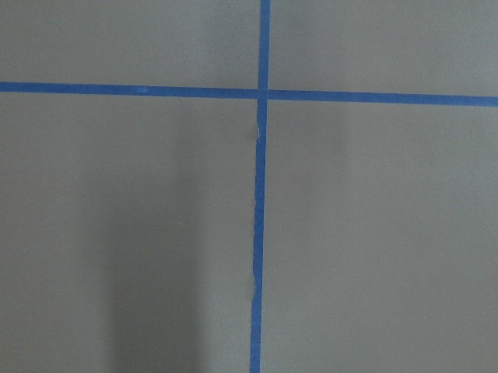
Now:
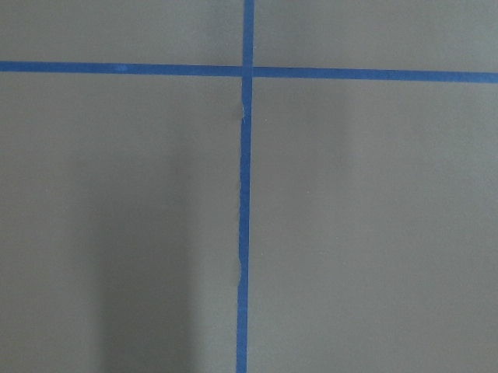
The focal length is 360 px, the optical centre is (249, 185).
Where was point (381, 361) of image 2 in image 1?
out of view
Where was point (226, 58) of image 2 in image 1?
[242, 81]
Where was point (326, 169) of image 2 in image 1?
[338, 188]
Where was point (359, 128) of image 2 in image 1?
[369, 149]
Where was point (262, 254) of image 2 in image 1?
[275, 270]
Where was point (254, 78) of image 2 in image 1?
[268, 100]
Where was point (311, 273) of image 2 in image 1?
[323, 289]
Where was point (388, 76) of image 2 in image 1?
[398, 99]
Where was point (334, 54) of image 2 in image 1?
[346, 78]
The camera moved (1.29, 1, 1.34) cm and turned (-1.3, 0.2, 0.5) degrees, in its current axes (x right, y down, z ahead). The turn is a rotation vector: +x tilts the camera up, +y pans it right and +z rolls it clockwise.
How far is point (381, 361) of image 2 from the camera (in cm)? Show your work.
In image 1: out of view, so can't triangulate
Depth by eye ≈ 35.1 cm
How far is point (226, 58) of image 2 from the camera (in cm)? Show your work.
In image 1: (242, 81)
Lens distortion: small
Without the rotation = (242, 81) rotated by (1.3, -0.2, -0.5) degrees = (240, 72)
Disparity in x = 240 − 226 = 14 px
Pixels from centre = 240 − 249 = -9 px
Depth = (focal length × move right − pixels from centre × move ahead) / disparity = (360 × 1.29 − (-9) × 1.34) / 14 = (464.4 − (-12.06)) / 14 = 476.46 / 14 = 34.0 cm
